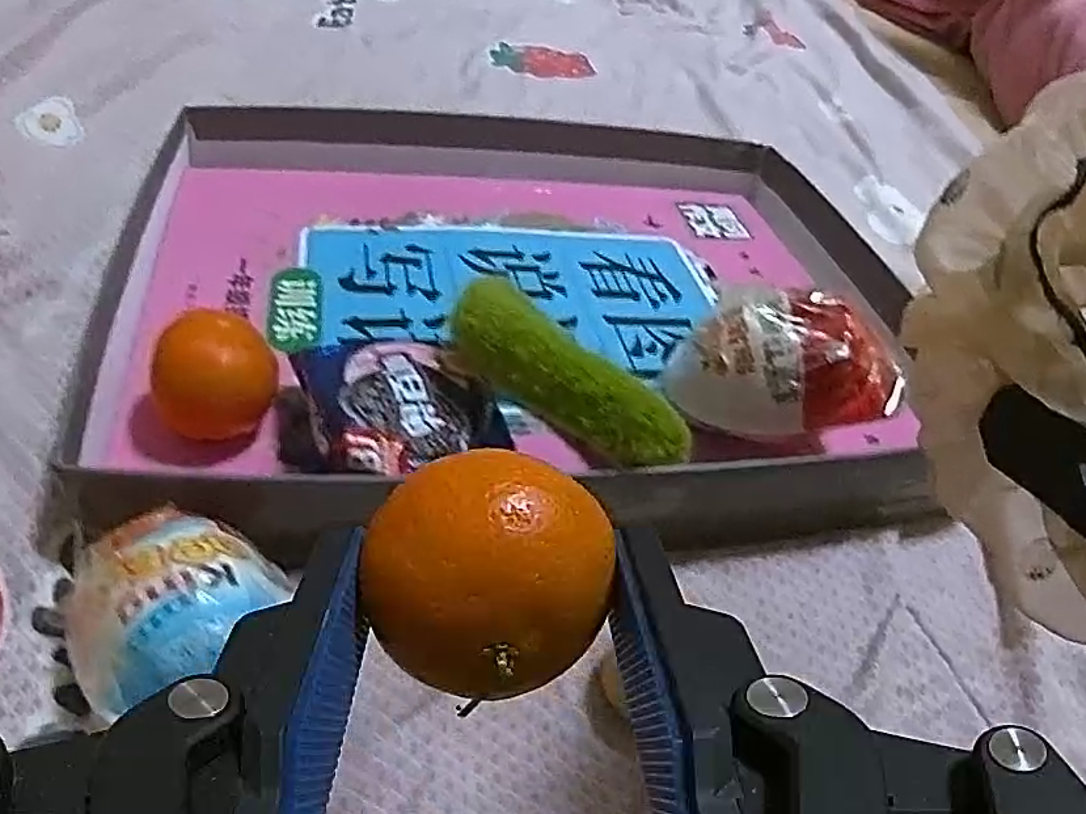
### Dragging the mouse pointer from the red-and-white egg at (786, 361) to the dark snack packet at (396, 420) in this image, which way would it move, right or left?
left

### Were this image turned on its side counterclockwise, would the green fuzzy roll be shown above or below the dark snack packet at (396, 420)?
above

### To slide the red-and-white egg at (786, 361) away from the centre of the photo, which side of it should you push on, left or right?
left

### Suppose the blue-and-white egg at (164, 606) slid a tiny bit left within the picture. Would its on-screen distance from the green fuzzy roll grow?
yes

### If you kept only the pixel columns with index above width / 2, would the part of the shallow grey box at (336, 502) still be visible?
no

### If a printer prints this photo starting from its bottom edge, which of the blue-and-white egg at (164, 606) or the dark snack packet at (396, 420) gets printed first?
the blue-and-white egg

